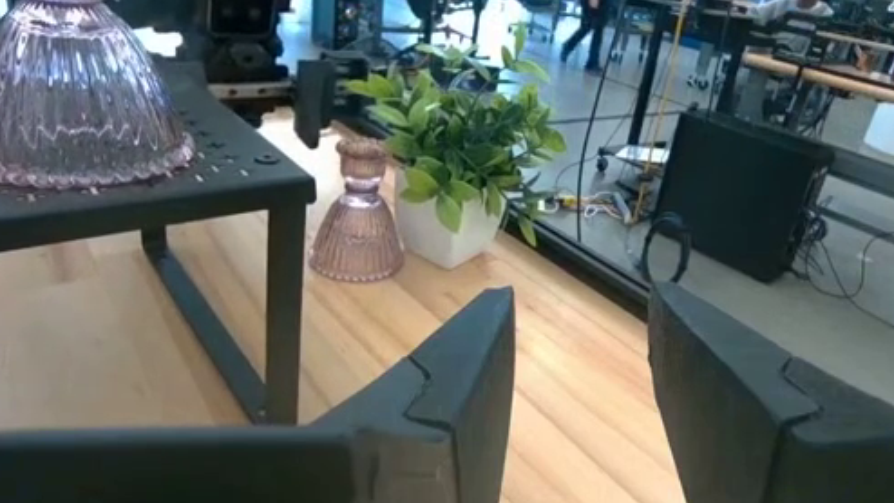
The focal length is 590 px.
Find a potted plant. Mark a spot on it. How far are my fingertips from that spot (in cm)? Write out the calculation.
Where the fingertips would meet: at (588, 307), depth ≈ 10.9 cm
Potted plant: at (475, 132), depth ≈ 41.3 cm
Ahead = object depth - fingertip depth = 41.3 - 10.9 = 30.4 cm
Right of the fingertips ≈ -5.1 cm
Down from the fingertips ≈ -7.1 cm
Straight-line distance = √(ahead² + right² + down²) = √(30.4² + (-5.1)² + (-7.1)²) = 31.6 cm
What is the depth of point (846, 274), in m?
2.627
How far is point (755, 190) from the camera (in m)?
2.246
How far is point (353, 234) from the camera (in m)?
0.414
